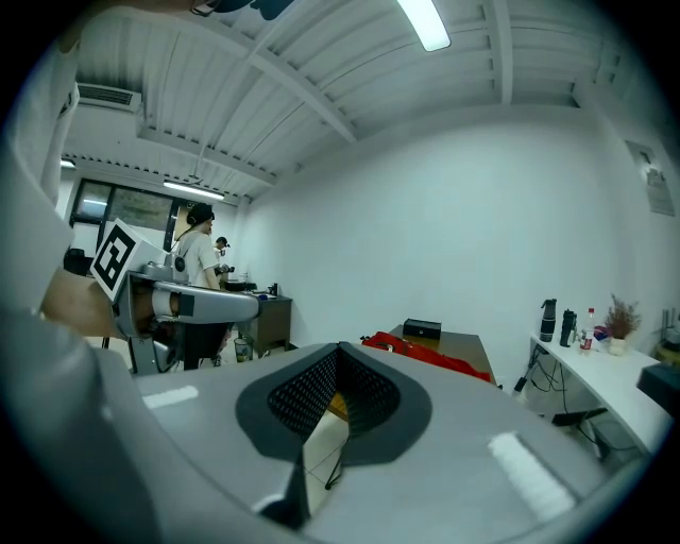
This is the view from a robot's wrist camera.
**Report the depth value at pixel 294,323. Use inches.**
Its depth is about 81.9in.

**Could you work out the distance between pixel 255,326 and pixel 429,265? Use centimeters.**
My estimate is 203.3cm.

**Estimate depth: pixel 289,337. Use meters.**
Looks like 2.139m.

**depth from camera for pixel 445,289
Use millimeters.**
1051mm from the camera.

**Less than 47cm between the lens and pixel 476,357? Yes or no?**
No

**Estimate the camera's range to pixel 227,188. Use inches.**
I'd estimate 128.5in.

